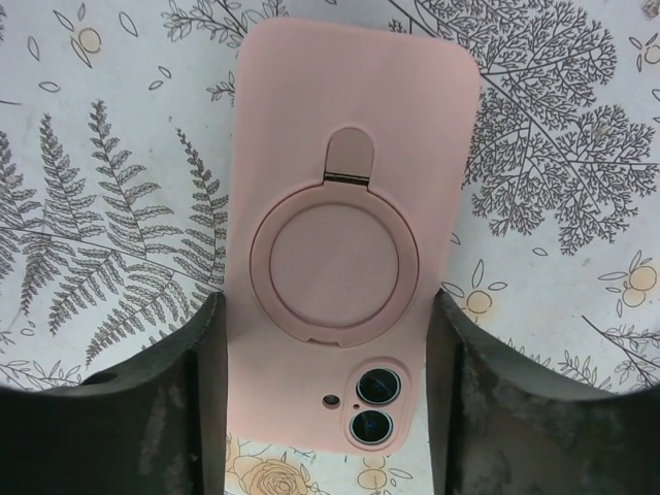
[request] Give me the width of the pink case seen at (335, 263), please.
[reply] 7.0 centimeters.
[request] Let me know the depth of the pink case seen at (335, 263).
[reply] 12.5 centimeters.
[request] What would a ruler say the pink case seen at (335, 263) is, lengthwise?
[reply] 14.0 centimeters.
